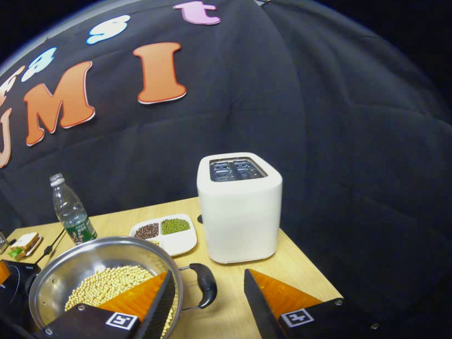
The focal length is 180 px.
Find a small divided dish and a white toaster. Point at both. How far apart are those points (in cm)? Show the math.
Small divided dish: pixel (176, 243), depth ~ 35.4 cm
White toaster: pixel (238, 178), depth ~ 25.3 cm
Difference across the image ~ 17.8 cm
Depth difference = 35.4 - 25.3 = 10.1 cm
Distance = sqrt(difference across the image**2 + depth difference**2) = sqrt(17.8**2 + 10.1**2) = 20.5 cm
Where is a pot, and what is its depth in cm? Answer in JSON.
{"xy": [106, 253], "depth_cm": 28.9}
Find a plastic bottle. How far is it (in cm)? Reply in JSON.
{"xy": [71, 214], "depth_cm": 27.2}
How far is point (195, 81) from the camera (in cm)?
50.8
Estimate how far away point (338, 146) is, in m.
0.467
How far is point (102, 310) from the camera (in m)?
0.065
